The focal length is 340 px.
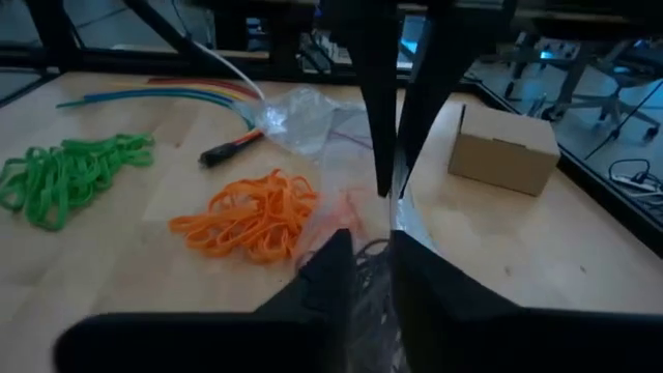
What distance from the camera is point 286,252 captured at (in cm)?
26.7

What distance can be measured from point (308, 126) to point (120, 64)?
36.3 centimetres

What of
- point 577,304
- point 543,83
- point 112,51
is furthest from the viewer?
point 543,83

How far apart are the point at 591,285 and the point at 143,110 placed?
1.784ft

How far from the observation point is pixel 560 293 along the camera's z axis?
10.39 inches

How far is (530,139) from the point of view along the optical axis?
36.8cm

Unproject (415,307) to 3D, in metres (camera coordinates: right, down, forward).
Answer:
(0.018, 0.026, 0.073)

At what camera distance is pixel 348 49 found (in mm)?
125

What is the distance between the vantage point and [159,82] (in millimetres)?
540

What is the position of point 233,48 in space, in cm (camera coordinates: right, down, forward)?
(-26.2, -36.3, 87.1)

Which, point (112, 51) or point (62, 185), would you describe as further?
point (112, 51)

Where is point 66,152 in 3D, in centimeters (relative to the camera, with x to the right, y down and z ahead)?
(-25.1, -3.3, 31.2)

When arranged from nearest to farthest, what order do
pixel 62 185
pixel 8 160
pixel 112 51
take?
pixel 62 185
pixel 8 160
pixel 112 51

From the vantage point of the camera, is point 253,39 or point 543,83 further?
point 543,83

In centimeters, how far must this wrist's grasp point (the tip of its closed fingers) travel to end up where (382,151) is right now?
5.2

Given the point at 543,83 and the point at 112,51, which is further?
the point at 543,83

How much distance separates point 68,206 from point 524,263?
0.392 meters

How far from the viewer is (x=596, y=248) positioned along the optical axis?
0.312m

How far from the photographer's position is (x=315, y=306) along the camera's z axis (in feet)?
0.199

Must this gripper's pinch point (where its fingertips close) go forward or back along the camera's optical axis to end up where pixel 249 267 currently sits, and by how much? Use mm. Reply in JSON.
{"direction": "forward", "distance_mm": 147}

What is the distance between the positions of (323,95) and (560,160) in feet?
1.144

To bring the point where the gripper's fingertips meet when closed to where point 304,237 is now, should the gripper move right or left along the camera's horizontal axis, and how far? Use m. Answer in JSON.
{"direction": "left", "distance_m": 0.035}

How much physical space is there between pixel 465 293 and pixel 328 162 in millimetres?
333

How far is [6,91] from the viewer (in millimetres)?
468

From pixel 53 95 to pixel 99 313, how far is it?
1.337 feet

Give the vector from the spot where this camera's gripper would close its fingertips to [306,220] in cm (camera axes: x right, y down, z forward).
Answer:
(-3.4, 0.9, 17.8)

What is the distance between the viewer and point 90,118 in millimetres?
428
